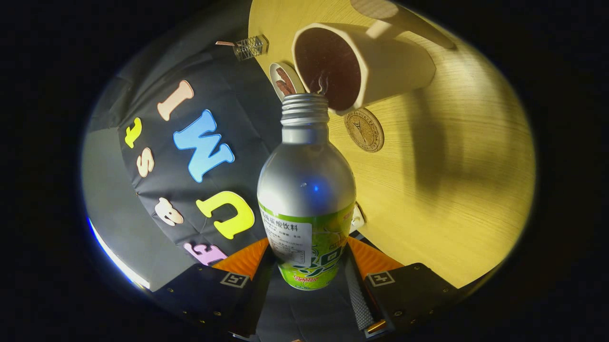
The silver aluminium bottle seen at (307, 190) has a depth from the camera of eight centimetres.
A string stretched from the round wooden coaster seen at (364, 129) to the silver aluminium bottle seen at (307, 190) would measure twenty-two centimetres.
Straight-line distance, the spot at pixel (365, 93) to the spot at pixel (385, 92): two centimetres.
Comparing the round wooden coaster seen at (364, 129) and the spot at pixel (365, 93), the smaller distance from the camera belongs to the spot at pixel (365, 93).
